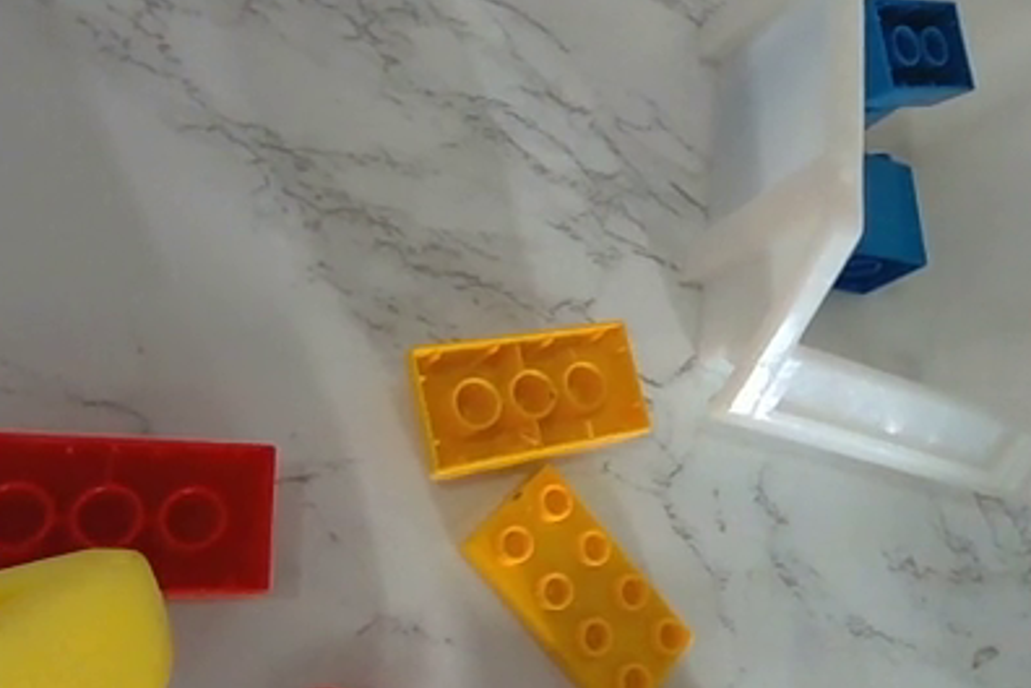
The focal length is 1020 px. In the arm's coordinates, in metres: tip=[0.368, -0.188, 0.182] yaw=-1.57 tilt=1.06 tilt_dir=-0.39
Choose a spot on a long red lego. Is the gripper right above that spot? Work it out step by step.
Long red lego: pixel (6, 499)
Where the gripper would land: (243, 684)
Gap right in the image ≈ -0.054 m
Gap up in the image ≈ 0.030 m
Image right, in the arm's axes = (cos(yaw), sin(yaw)) = (cos(-1.57), sin(-1.57)) = (0.001, -1.000)
Image up, in the arm's axes = (-sin(yaw), cos(yaw)) = (1.000, 0.001)
Move = gap right × image right + gap up × image up = -0.054 × (0.001, -1.000) + 0.030 × (1.000, 0.001) = (0.030, 0.054) m
Goal = tip + move = (0.368, -0.188) + (0.030, 0.054) = (0.398, -0.134) m
Length of the move = √(0.030² + 0.054²) = 0.062 m
Lined up (within 0.02 m)? 0.062 ≥ 0.02, so no
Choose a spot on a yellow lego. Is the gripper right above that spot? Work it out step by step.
Yellow lego: pixel (540, 394)
Where the gripper would land: (243, 684)
Gap right in the image ≈ 0.058 m
Gap up in the image ≈ 0.074 m
Image right, in the arm's axes = (cos(yaw), sin(yaw)) = (cos(-1.57), sin(-1.57)) = (0.001, -1.000)
Image up, in the arm's axes = (-sin(yaw), cos(yaw)) = (1.000, 0.001)
Move = gap right × image right + gap up × image up = 0.058 × (0.001, -1.000) + 0.074 × (1.000, 0.001) = (0.074, -0.058) m
Goal = tip + move = (0.368, -0.188) + (0.074, -0.058) = (0.442, -0.246) m
Length of the move = √(0.074² + (-0.058)²) = 0.094 m
Lined up (within 0.02 m)? 0.094 ≥ 0.02, so no
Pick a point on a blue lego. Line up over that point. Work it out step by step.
Blue lego: pixel (886, 256)
Where the gripper would land: (243, 684)
Gap right in the image ≈ 0.173 m
Gap up in the image ≈ 0.140 m
Image right, in the arm's axes = (cos(yaw), sin(yaw)) = (cos(-1.57), sin(-1.57)) = (0.001, -1.000)
Image up, in the arm's axes = (-sin(yaw), cos(yaw)) = (1.000, 0.001)
Move = gap right × image right + gap up × image up = 0.173 × (0.001, -1.000) + 0.140 × (1.000, 0.001) = (0.140, -0.173) m
Goal = tip + move = (0.368, -0.188) + (0.140, -0.173) = (0.508, -0.361) m
Length of the move = √(0.140² + (-0.173)²) = 0.223 m
Lined up before moving (within 0.02 m)? 0.223 ≥ 0.02, so no
